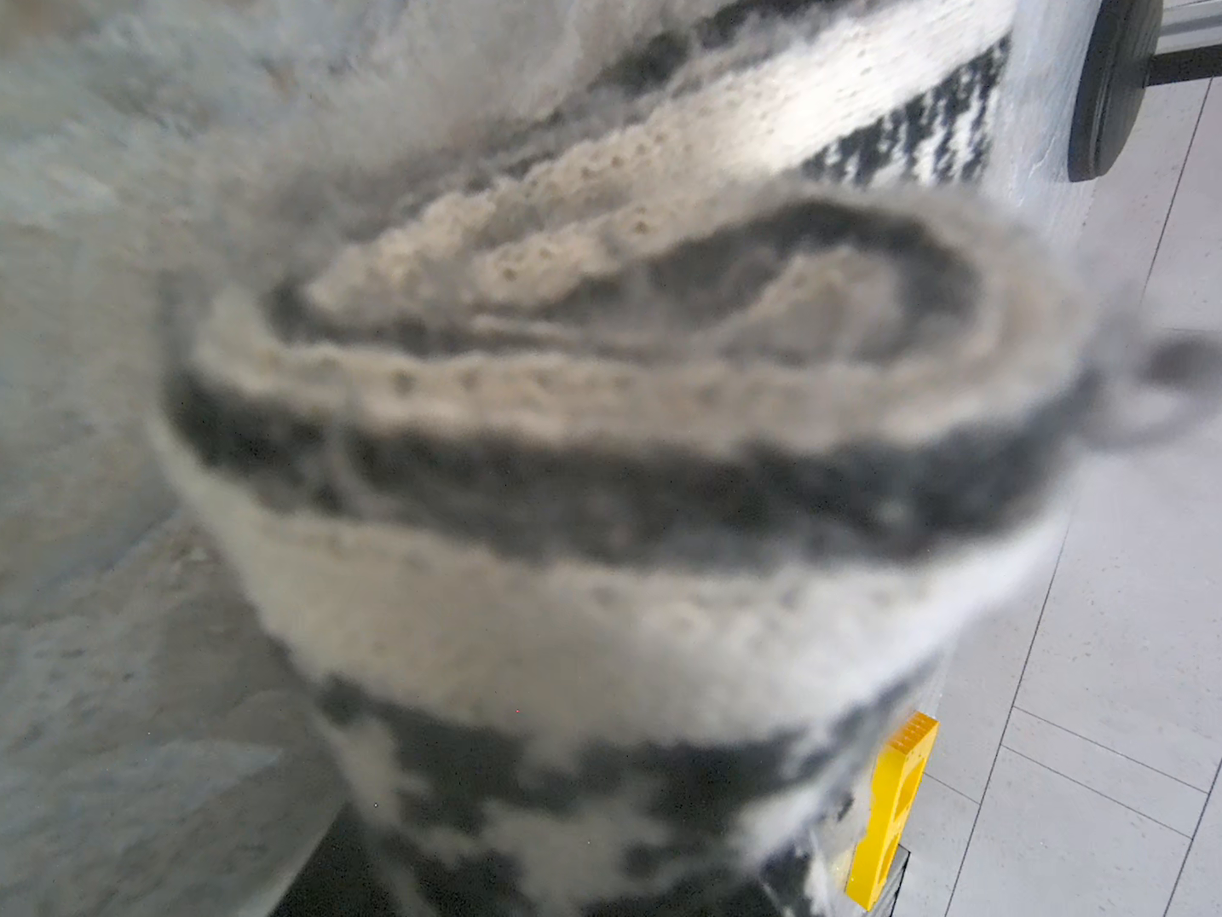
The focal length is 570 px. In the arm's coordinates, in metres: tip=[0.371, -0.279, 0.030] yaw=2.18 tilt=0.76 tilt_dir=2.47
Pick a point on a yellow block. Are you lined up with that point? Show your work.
Yellow block: at (900, 769)
Spot straight below the gripper: (475, 696)
Gap right in the image ≈ 0.331 m
Gap up in the image ≈ -0.233 m
Image right, in the arm's axes = (cos(yaw), sin(yaw)) = (cos(2.18), sin(2.18)) = (-0.572, 0.820)
Image up, in the arm's axes = (-sin(yaw), cos(yaw)) = (-0.820, -0.572)
Move = gap right × image right + gap up × image up = 0.331 × (-0.572, 0.820) + (-0.233) × (-0.820, -0.572) = (0.002, 0.405) m
Target = tip + move = (0.371, -0.279) + (0.002, 0.405) = (0.373, 0.126) m
Distance to move = √(0.002² + 0.405²) = 0.405 m
Lined up (within 0.02 m)? 0.405 ≥ 0.02, so no
